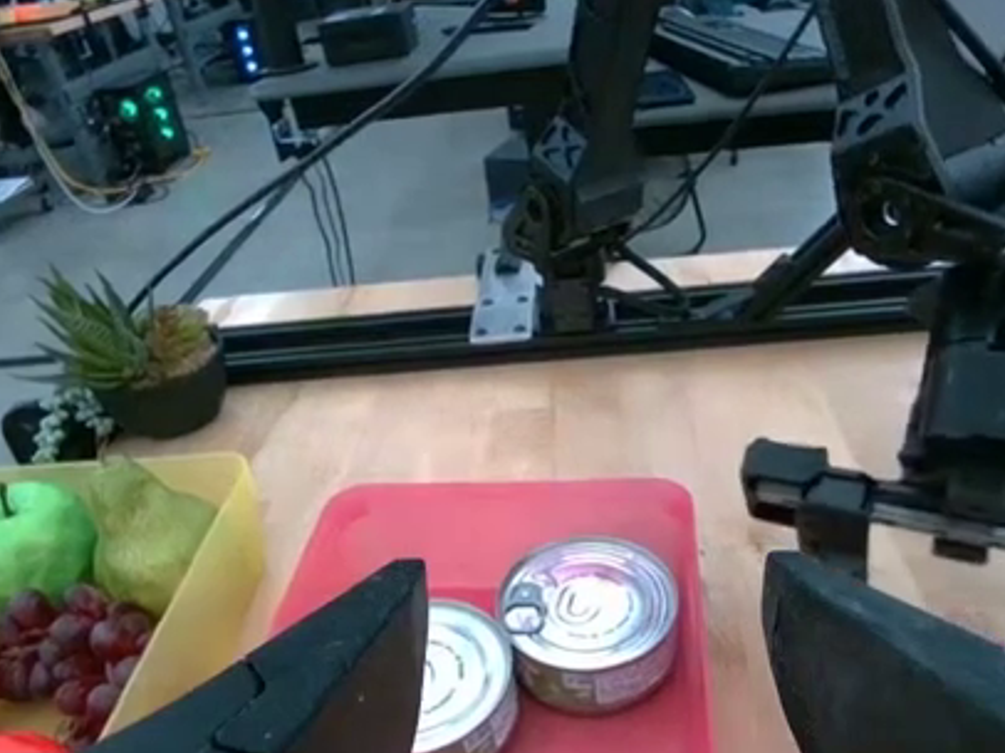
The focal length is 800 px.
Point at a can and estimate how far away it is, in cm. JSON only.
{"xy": [590, 595], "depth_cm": 38.2}
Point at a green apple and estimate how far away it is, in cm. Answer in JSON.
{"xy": [23, 533], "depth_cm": 42.1}
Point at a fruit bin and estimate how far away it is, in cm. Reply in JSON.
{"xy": [194, 647], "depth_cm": 38.1}
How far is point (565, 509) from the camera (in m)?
0.417
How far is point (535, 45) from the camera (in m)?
1.025
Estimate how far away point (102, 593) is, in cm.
41.3
